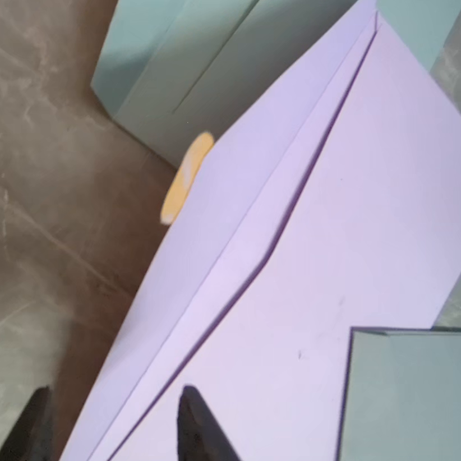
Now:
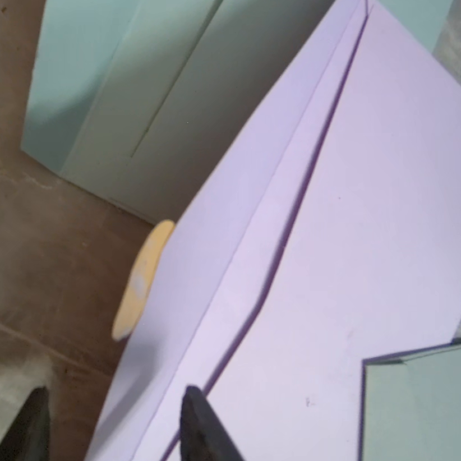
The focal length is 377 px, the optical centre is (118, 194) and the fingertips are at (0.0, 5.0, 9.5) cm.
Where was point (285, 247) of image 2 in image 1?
[291, 215]
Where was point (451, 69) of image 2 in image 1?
[445, 89]
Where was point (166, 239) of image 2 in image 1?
[199, 163]
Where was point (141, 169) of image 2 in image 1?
[179, 126]
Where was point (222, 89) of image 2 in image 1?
[250, 73]
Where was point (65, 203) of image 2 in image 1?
[114, 144]
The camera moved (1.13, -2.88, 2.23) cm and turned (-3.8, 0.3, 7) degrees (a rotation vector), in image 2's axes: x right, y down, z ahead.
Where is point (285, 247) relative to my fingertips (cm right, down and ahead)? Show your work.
Match in image 1: (291, 215)
Lens distortion: small
Corrected for the turn = (291, 215) rotated by (3.8, -0.3, -7) degrees = (288, 169)
Shift in y = 169 − 247 = -78 px
Pixels from centre = 169 − 194 = -25 px
Depth = (focal length × move down − pixels from centre × move ahead) ÷ shift = (377 × (-2.88) − (-25) × 2.23) ÷ (-78) = (-1085.76 − (-55.75)) ÷ (-78) = -1030.01 ÷ (-78) = 13.2 cm
Right of the camera = (x − centre x) × depth ÷ focal length = (285 − 118) × 13.2 ÷ 377 = 5.8 cm
Down from the camera = (y − centre y) × depth ÷ focal length = (247 − 194) × 13.2 ÷ 377 = 1.9 cm
Offset = (right, down, depth) − fingertips = (5.8, 1.9, 13.2) − (0.0, 5.0, 9.5) = (5.8, -3.1, 3.7) cm
Between the fingers? no
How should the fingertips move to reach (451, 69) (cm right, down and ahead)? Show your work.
Match in image 1: (445, 89)
Lens distortion: small
Corrected for the turn = (445, 89) rotated by (3.8, -0.3, -7) degrees = (432, 22)
Shift in y = 22 − 69 = -47 px
Pixels from centre = 22 − 194 = -172 px
Depth = (focal length × move down − pixels from centre × move ahead) ÷ shift = (377 × (-2.88) − (-172) × 2.23) ÷ (-47) = (-1085.76 − (-383.56)) ÷ (-47) = -702.2 ÷ (-47) = 14.9 cm
Right of the camera ≈ 13.2 cm
Down from the camera ≈ -4.7 cm
Offset = (right, down, depth) − fingertips = (13.2, -4.7, 14.9) − (0.0, 5.0, 9.5) = (13.2, -9.7, 5.4) cm
Between the fingers? no
